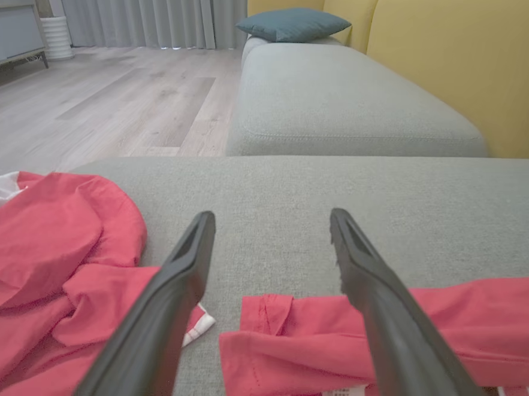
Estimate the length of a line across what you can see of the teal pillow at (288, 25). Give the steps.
True size ~ 65.4 cm
Endpoints: (236, 25), (350, 25)
Size in pixels = 350 - 236 = 114 px
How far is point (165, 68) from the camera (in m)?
2.508
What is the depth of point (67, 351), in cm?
17.7
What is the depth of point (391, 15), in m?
1.187
